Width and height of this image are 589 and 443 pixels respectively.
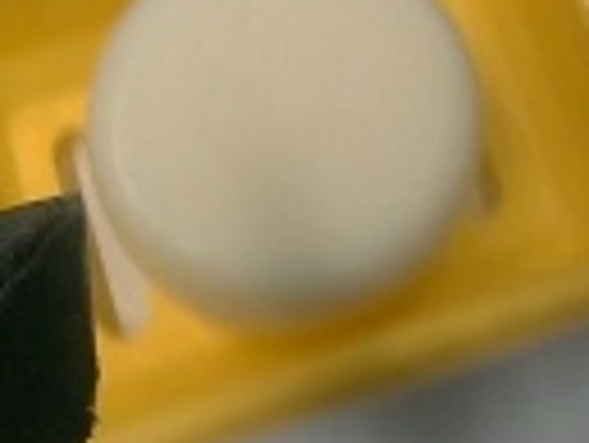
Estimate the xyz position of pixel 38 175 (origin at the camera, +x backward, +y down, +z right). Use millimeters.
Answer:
(-195, -9, -48)

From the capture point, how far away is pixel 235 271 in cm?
15.0

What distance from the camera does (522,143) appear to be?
18.9 centimetres

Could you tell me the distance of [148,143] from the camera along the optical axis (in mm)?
155

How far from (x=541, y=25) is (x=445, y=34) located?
3.3 cm

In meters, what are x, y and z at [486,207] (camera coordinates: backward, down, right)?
(-0.186, -0.003, 0.037)

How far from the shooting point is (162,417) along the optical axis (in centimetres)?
15.4

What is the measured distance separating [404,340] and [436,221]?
19 mm

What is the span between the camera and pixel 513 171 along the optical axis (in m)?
0.188

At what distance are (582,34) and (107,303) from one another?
0.099 meters

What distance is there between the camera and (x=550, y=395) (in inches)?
7.35

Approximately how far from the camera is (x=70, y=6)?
0.609 ft

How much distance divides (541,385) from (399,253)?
5.6 centimetres

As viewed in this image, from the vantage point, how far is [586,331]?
189mm

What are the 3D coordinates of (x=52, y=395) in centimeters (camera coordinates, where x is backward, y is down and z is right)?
(-8.5, 1.4, -2.0)

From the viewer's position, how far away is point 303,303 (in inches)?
5.93
